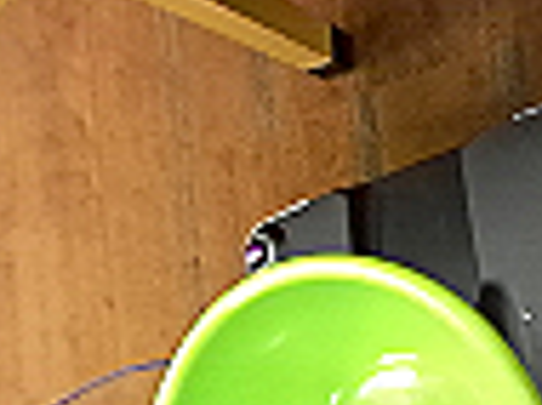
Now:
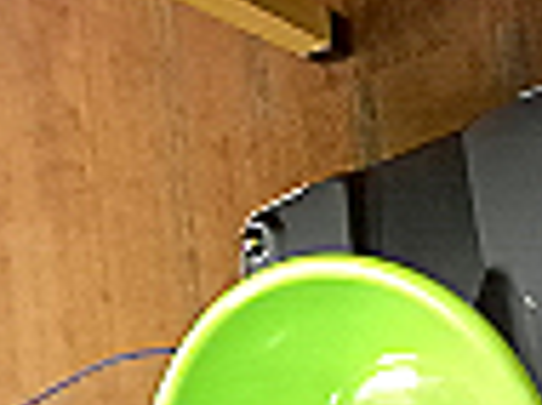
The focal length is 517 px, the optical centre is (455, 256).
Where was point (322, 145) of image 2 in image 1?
[323, 158]
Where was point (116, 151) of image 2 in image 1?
[122, 160]
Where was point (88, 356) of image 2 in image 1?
[93, 362]
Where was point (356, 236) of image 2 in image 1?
[356, 247]
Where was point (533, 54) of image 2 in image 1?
[531, 71]
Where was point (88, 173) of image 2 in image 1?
[93, 182]
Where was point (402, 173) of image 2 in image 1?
[402, 188]
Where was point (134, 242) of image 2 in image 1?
[138, 250]
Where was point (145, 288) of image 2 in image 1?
[149, 295]
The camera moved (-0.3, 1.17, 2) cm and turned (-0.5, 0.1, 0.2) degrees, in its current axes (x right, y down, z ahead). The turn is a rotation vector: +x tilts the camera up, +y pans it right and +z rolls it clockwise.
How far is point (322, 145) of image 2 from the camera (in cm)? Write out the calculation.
Match in image 1: (323, 158)
Lens distortion: small
Corrected for the turn = (323, 158) rotated by (0.5, -0.1, -0.2) degrees = (321, 154)
Parallax in y = 154 − 145 = 9 px, too small to triangulate
Depth ≈ 107.9 cm
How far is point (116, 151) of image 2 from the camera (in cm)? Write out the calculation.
Match in image 1: (122, 160)
Lens distortion: small
Corrected for the turn = (122, 160) rotated by (0.5, -0.1, -0.2) degrees = (120, 156)
Parallax in y = 156 − 151 = 5 px, too small to triangulate
Depth ≈ 153.3 cm
